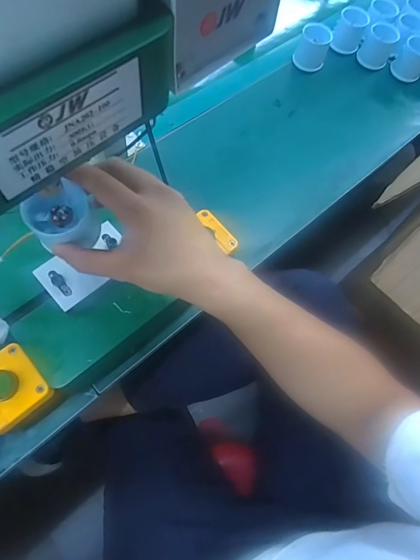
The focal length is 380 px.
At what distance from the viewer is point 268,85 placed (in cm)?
63.3

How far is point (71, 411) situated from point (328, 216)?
0.88 metres

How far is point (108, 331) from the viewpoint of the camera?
1.306 feet

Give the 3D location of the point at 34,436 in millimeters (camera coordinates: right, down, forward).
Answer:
(-195, 173, 416)

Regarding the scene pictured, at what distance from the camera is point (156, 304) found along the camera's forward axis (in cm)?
41.1

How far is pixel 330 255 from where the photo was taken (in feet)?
3.71

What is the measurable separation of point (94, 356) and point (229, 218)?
28.9cm

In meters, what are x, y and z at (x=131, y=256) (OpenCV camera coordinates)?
(-0.063, -0.019, 0.299)

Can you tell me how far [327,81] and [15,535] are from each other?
1.31 m

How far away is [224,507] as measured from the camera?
522 millimetres

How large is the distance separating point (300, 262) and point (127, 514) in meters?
0.86

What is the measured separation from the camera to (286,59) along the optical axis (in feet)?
2.22

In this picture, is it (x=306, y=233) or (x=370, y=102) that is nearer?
(x=370, y=102)

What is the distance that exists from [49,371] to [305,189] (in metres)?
0.44

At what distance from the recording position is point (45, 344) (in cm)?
38.4

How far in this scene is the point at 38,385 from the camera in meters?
0.38

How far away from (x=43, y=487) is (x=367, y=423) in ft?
3.38

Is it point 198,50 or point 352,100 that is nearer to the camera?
point 198,50

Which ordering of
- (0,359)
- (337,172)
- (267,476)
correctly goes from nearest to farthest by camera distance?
1. (0,359)
2. (267,476)
3. (337,172)

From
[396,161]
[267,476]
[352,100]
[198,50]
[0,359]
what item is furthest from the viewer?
[396,161]

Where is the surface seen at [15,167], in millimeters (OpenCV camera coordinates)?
(-80, -46, 155)

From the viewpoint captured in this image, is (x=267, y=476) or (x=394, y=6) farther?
(x=394, y=6)

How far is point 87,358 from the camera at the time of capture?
0.39 m
